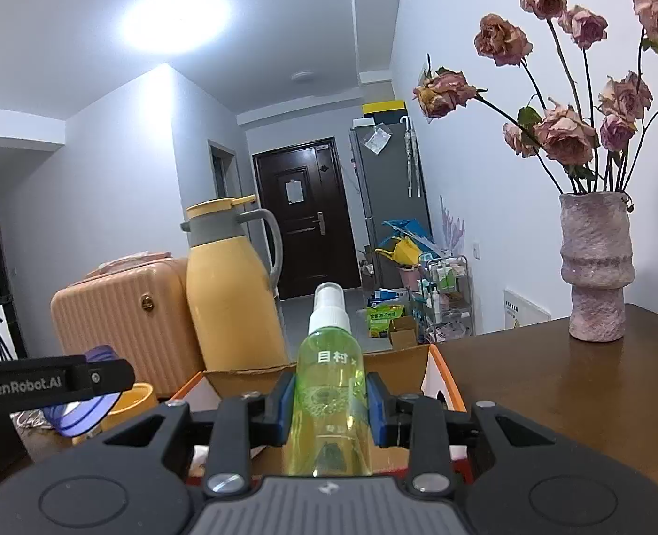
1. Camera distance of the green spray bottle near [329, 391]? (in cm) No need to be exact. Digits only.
12
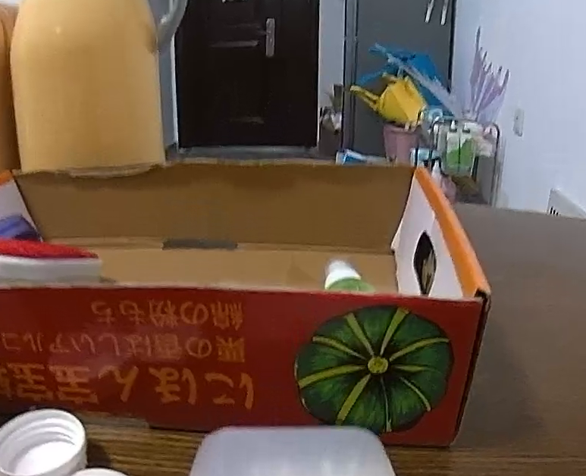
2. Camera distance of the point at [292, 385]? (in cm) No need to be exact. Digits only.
21
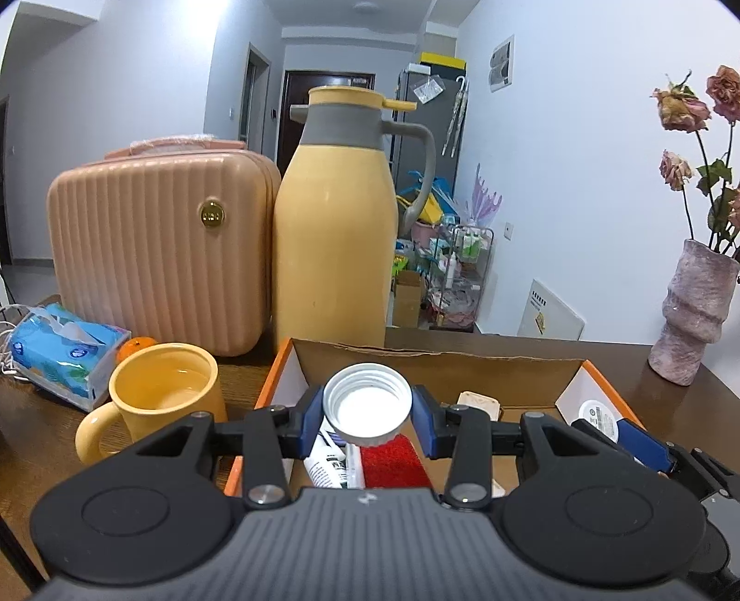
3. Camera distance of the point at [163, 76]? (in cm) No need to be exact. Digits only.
184
